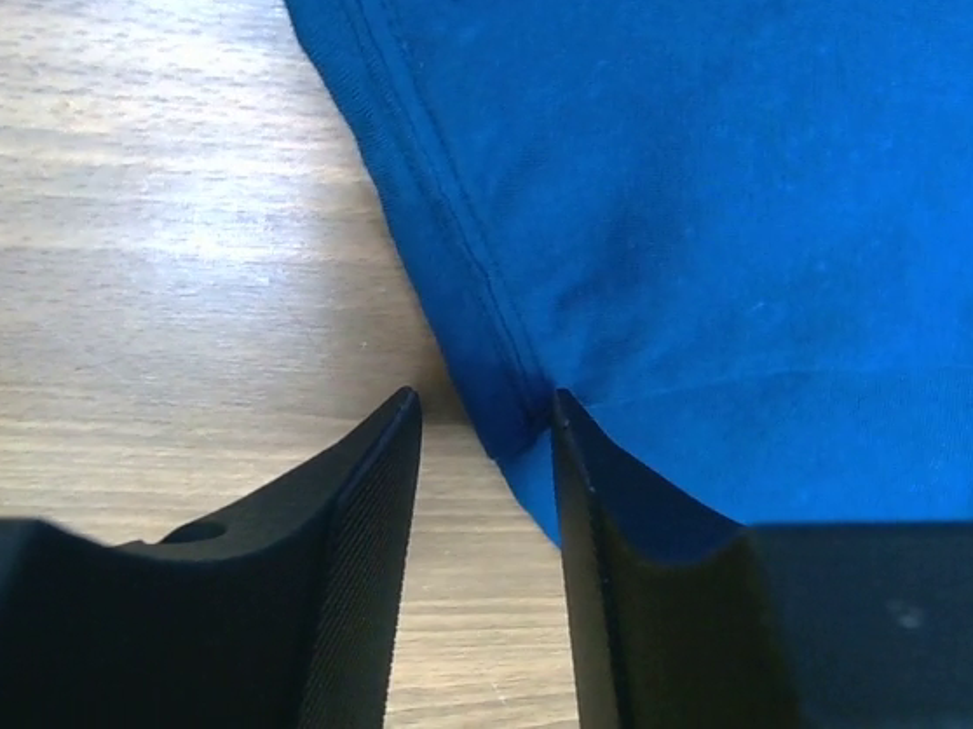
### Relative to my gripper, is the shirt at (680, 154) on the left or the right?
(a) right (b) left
a

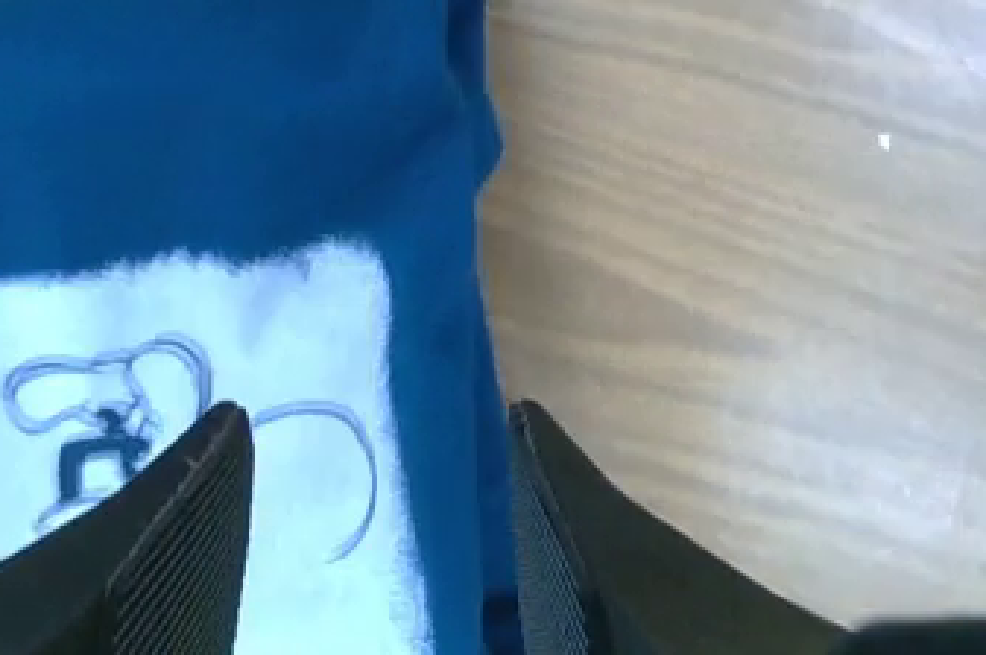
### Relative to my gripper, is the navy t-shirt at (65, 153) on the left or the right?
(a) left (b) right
a

